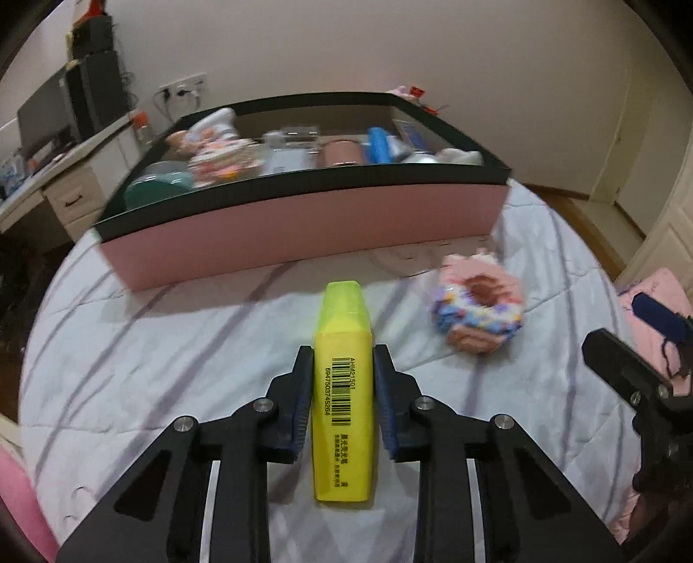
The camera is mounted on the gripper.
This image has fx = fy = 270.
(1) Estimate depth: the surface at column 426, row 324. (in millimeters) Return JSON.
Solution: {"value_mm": 135}
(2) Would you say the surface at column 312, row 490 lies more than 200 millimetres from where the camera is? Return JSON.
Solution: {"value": false}
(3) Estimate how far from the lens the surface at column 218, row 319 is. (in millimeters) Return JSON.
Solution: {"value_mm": 134}
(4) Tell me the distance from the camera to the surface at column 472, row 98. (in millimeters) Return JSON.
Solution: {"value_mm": 1116}
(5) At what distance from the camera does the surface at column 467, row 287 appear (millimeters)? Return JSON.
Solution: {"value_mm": 126}
